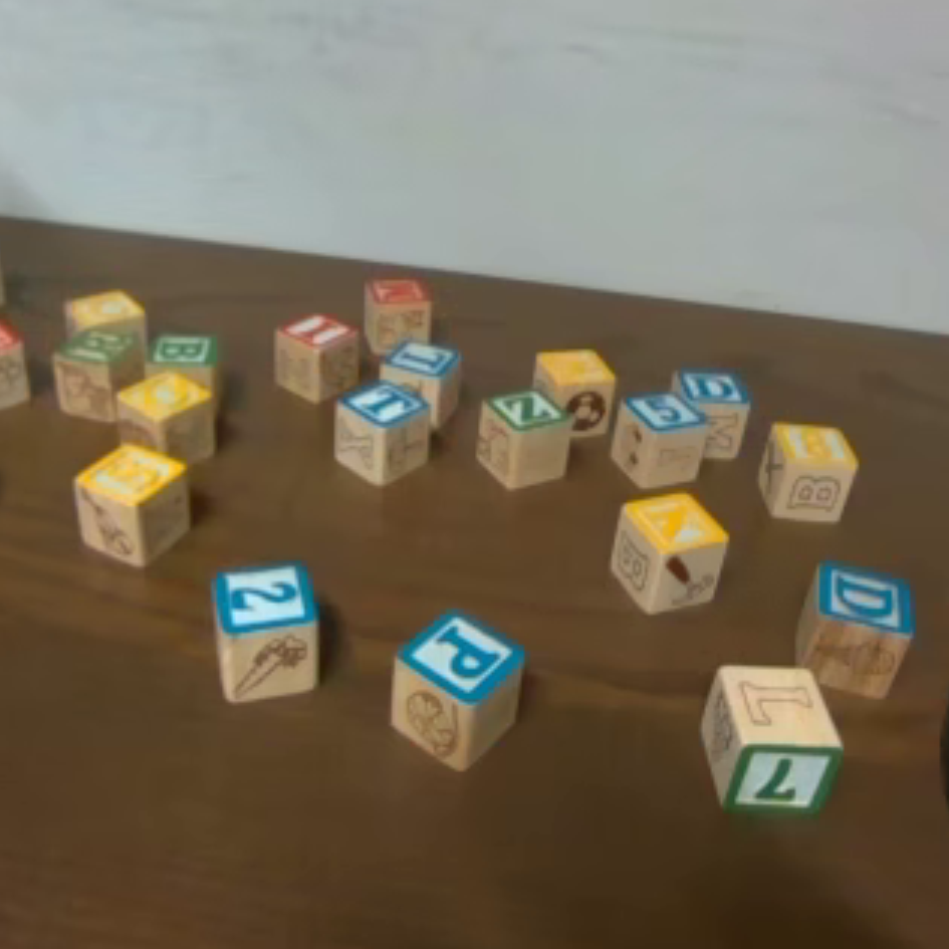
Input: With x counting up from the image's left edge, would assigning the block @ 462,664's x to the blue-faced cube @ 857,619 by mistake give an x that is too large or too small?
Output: too small
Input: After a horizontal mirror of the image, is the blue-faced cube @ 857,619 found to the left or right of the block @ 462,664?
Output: left
